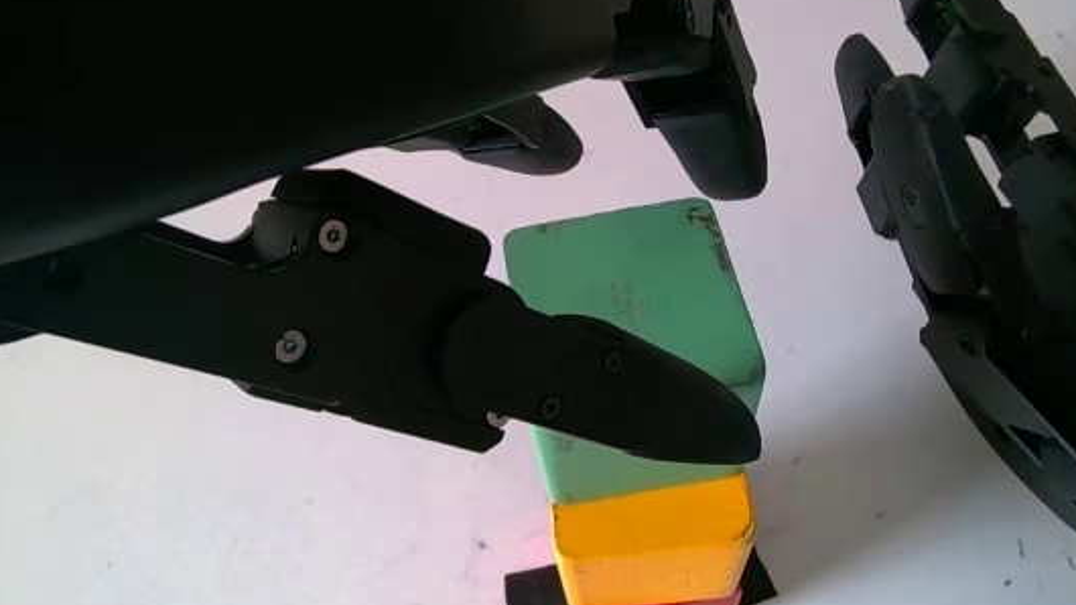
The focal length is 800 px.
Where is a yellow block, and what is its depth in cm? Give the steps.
Location: (670, 545)
Endpoints: (560, 563), (752, 531)
Apparent size = √((752 − 560)² + (563 − 531)²) = 195 px
True size ≈ 4.5 cm
Distance from the camera = focal length × true size / apparent size = 800 × 4.5 / 195 = 18.5 cm
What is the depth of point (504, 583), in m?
0.28
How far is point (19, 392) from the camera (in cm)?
32.8
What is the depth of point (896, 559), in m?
0.27
